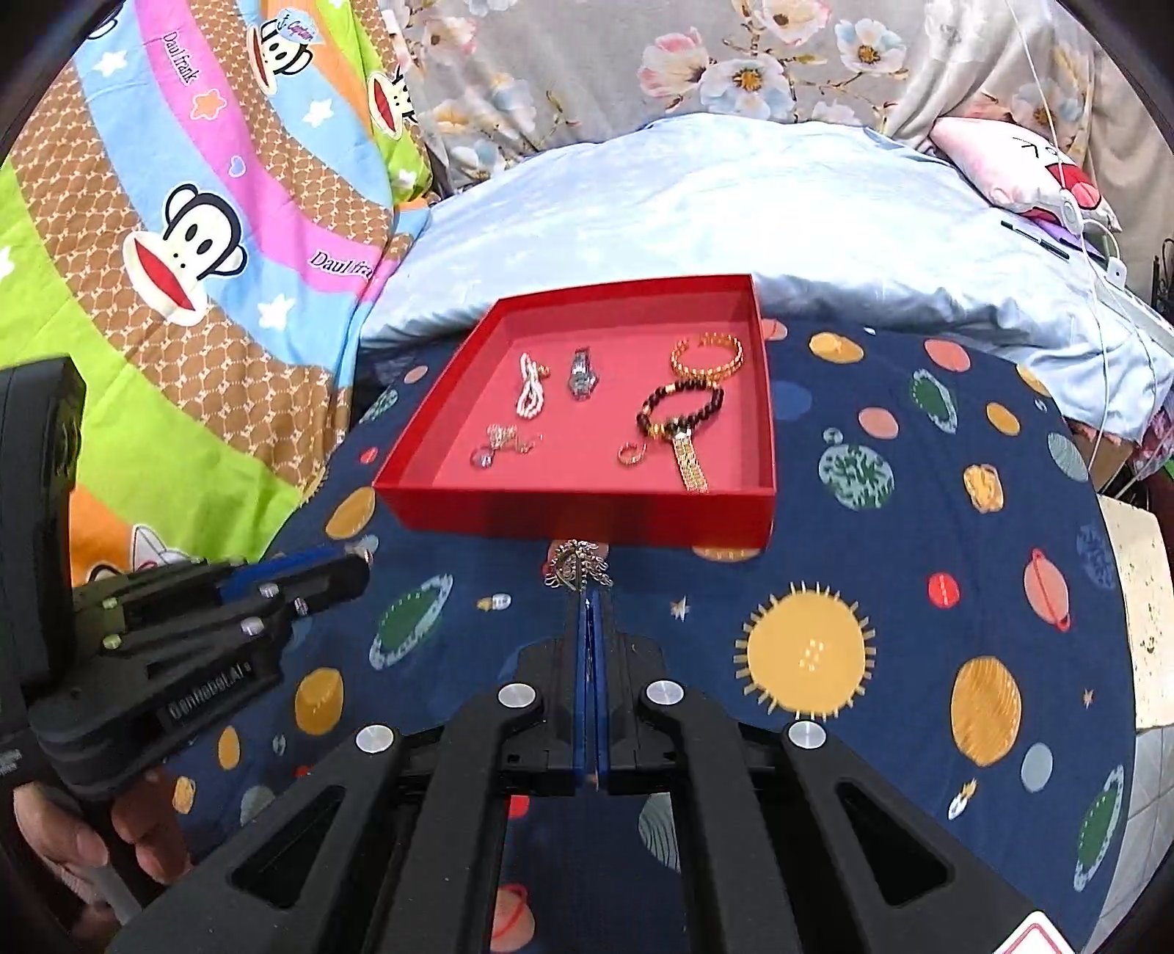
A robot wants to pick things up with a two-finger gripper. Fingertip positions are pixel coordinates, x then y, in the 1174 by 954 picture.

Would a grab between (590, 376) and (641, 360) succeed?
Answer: No

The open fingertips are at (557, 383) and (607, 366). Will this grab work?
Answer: Yes

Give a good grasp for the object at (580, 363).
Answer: [[569, 409], [595, 354]]

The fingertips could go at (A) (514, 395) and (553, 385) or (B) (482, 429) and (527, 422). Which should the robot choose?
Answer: A

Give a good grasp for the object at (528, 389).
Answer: [[514, 395], [558, 386]]

